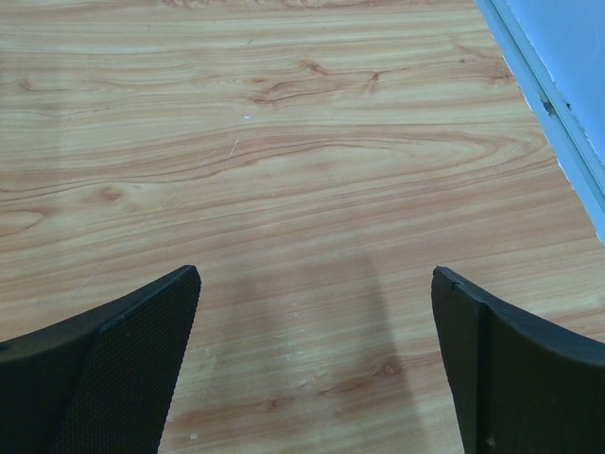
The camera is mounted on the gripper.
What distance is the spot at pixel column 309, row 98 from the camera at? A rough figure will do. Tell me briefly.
Roughly 24 cm from the viewpoint.
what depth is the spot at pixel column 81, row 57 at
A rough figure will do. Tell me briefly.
The spot at pixel column 81, row 57 sits about 24 cm away.
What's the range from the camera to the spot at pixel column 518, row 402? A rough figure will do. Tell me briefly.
I'd estimate 8 cm.
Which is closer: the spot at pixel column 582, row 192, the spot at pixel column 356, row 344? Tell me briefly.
That would be the spot at pixel column 356, row 344.
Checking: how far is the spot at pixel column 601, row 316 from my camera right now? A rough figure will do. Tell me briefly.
I'd say 20 cm.
